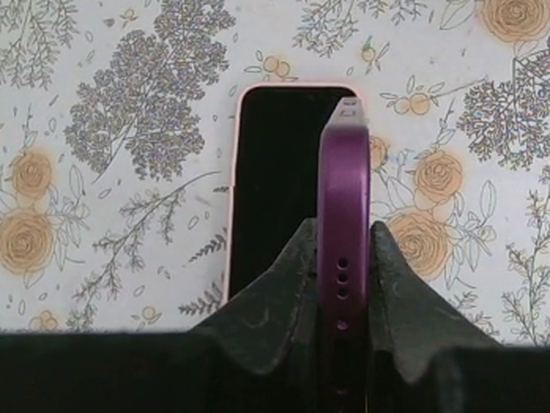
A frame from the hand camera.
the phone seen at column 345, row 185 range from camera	9.1 cm
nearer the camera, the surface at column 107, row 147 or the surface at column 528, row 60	The surface at column 528, row 60
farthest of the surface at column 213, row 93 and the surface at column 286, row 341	The surface at column 213, row 93
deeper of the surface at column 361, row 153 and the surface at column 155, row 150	The surface at column 155, row 150
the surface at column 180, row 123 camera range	37.8 cm
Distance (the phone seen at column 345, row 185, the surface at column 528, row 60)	28.2 cm
